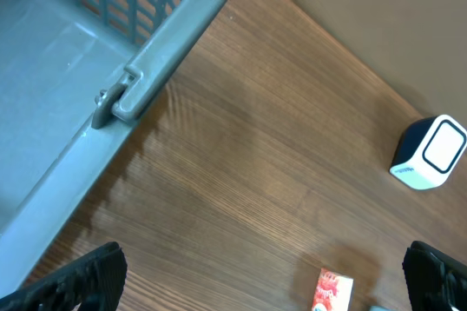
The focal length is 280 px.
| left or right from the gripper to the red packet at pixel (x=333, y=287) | Right. |
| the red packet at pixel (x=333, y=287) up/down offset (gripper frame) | Down 288 millimeters. |
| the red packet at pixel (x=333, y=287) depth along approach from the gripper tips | 220 millimeters. |
